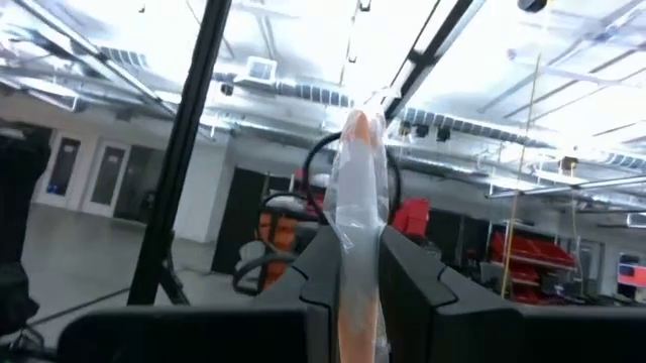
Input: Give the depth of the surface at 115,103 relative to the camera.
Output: About 4.94 m
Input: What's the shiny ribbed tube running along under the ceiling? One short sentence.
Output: It looks like a metal air duct.
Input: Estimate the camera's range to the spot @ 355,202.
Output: About 0.10 m
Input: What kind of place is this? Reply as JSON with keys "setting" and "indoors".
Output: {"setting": "workshop or lab space", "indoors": true}
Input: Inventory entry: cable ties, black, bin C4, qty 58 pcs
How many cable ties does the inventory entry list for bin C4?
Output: 58 pcs
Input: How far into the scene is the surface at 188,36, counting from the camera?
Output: About 3.46 m
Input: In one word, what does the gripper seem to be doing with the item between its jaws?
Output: Holding
